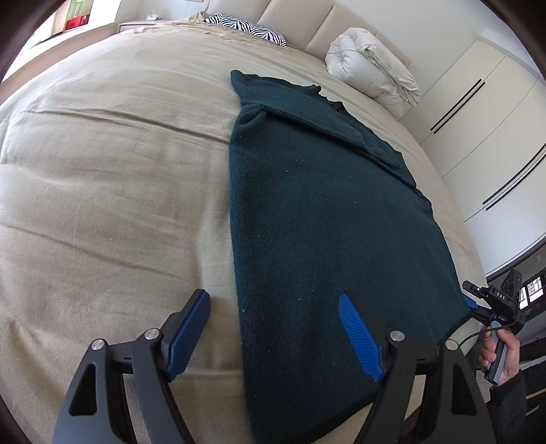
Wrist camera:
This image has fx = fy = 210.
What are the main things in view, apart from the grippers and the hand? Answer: dark teal garment, beige bedspread, white bedding, white cabinets
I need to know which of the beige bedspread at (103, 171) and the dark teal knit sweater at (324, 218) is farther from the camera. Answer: dark teal knit sweater
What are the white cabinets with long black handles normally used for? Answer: storing clothes and belongings
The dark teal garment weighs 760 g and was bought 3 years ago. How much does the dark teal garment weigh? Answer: 760 g
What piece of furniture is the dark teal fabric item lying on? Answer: bed
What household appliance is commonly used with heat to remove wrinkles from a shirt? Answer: an iron
